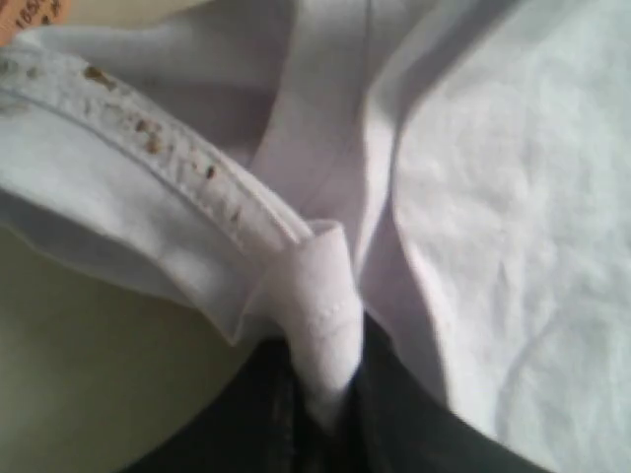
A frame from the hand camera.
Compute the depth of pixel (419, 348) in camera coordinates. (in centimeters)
13.2 cm

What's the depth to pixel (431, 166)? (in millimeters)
146 mm

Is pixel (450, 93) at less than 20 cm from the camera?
Yep

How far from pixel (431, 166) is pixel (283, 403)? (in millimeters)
92 mm

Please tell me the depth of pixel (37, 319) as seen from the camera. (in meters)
0.112 m

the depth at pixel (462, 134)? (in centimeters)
15.3 cm

